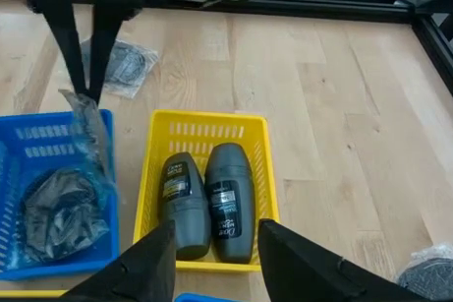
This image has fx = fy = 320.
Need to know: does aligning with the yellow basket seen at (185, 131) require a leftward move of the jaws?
yep
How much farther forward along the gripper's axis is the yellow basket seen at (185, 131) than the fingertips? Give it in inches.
approximately 8.7in
